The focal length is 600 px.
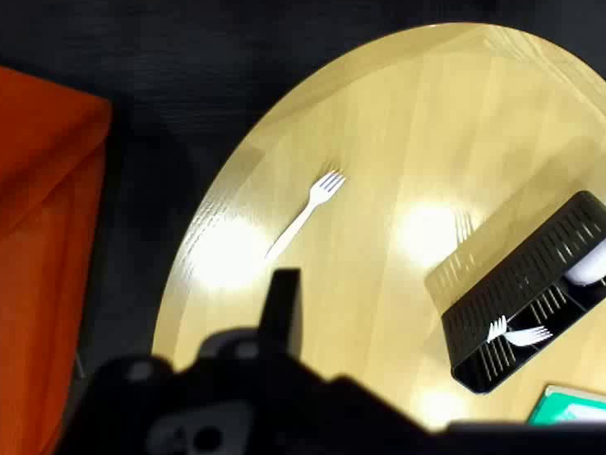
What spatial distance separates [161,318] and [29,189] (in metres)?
0.239

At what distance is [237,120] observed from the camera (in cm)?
123.8

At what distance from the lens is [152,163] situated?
4.200 ft

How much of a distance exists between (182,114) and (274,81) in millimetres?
198

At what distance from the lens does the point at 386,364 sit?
84.2 cm

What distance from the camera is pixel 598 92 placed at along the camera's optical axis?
0.661m

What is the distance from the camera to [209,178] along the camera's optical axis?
1.290m

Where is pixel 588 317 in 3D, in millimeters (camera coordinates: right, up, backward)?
(393, -124, -804)

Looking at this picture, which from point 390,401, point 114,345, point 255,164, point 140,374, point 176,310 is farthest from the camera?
point 114,345

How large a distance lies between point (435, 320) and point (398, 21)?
2.047 feet

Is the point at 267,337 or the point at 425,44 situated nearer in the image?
the point at 267,337

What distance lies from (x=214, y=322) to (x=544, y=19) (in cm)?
85.3

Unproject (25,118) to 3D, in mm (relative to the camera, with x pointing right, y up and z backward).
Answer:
(-416, 165, -942)

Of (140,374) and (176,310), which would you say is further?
(176,310)

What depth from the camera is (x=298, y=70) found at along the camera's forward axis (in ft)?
3.911

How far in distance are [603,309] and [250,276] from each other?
0.481 meters

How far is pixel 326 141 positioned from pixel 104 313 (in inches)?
37.13

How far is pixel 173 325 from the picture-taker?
0.817 meters

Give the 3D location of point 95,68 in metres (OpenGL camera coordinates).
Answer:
(-0.399, 0.308, -1.204)

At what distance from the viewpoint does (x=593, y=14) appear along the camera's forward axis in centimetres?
112.7

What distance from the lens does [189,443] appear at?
0.379ft

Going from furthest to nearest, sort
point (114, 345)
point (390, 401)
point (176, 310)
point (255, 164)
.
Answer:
point (114, 345), point (390, 401), point (176, 310), point (255, 164)

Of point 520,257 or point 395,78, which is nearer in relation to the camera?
point 395,78
